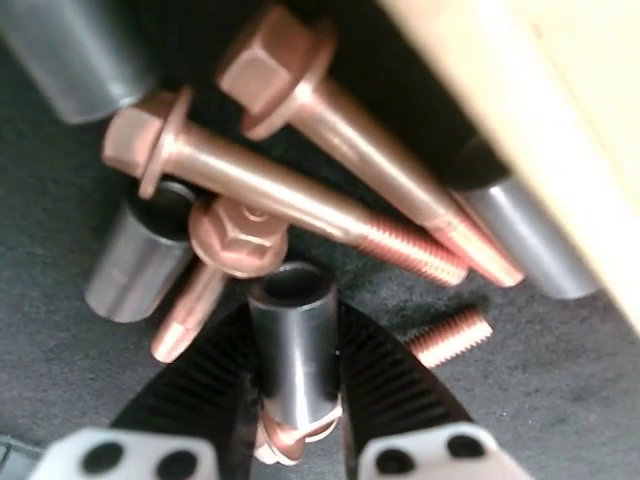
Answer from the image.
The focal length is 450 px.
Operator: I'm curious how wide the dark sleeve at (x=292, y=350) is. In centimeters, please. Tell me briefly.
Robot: That'd be about 1.9 centimeters.
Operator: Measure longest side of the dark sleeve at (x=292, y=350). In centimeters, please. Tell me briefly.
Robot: Around 4.1 centimeters, longest side.
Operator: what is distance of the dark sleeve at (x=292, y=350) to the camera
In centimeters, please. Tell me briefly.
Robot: About 9.9 centimeters.
